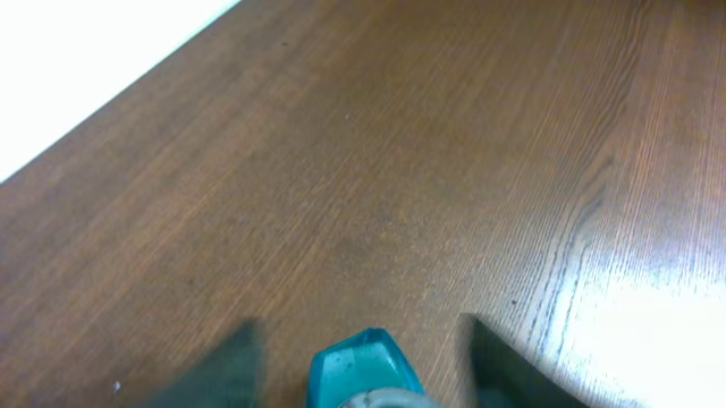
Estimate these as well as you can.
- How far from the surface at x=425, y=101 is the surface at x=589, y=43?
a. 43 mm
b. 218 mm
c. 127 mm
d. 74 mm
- b. 218 mm
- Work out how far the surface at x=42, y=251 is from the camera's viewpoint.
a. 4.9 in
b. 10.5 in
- b. 10.5 in
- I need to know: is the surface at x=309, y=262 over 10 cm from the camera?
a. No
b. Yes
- b. Yes
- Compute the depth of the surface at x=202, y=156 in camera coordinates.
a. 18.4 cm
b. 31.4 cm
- b. 31.4 cm
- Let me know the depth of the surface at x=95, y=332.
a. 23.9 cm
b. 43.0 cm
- a. 23.9 cm
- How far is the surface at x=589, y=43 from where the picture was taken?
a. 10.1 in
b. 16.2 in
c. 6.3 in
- b. 16.2 in
